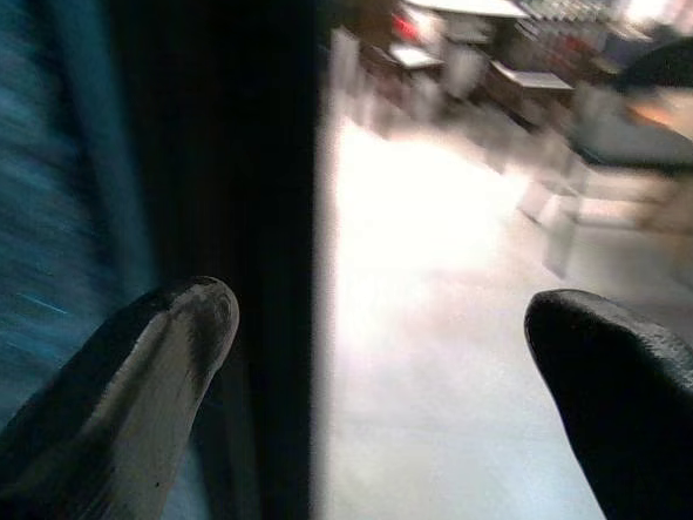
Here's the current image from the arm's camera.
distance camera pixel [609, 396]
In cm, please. 7.7 centimetres
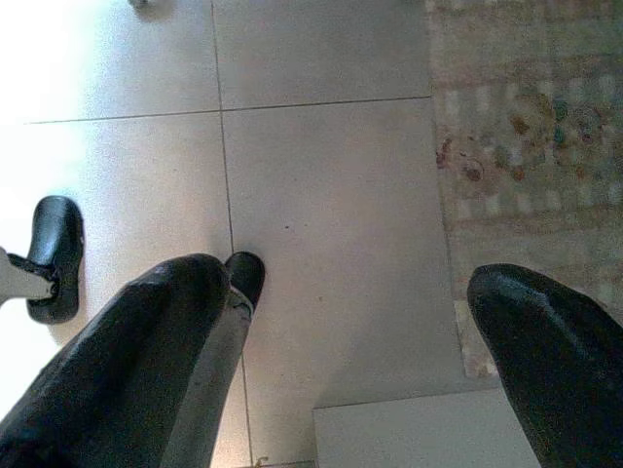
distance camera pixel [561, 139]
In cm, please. 65.5 centimetres
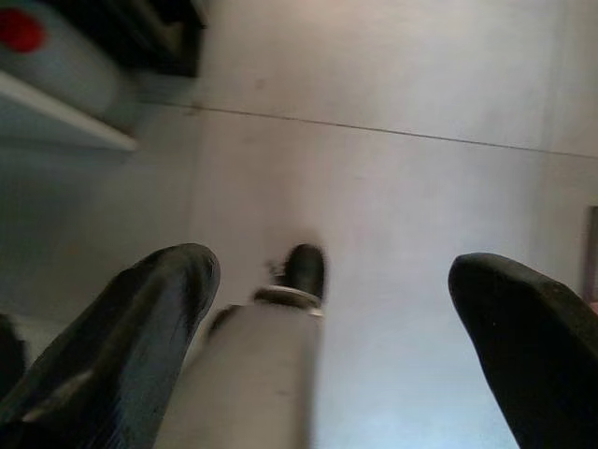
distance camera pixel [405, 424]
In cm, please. 63.1 centimetres
